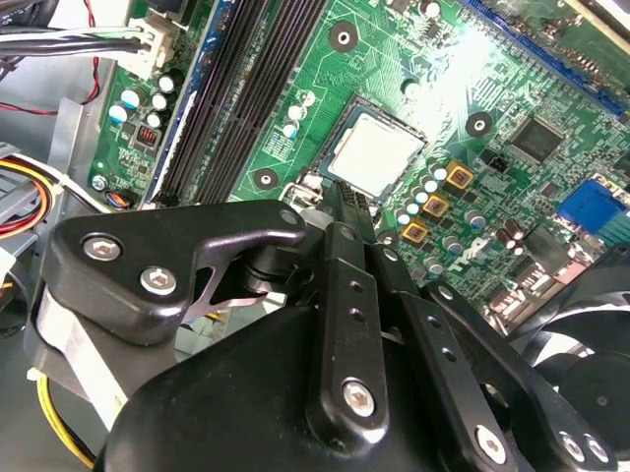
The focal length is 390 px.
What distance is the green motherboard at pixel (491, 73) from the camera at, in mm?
Approximately 171 mm
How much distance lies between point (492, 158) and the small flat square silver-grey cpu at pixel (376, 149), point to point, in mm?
Approximately 57 mm
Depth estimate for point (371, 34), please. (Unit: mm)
Approximately 163 mm
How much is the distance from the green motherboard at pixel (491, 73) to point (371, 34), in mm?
Approximately 56 mm
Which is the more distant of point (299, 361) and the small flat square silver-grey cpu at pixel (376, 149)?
The small flat square silver-grey cpu at pixel (376, 149)
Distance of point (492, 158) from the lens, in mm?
Approximately 187 mm
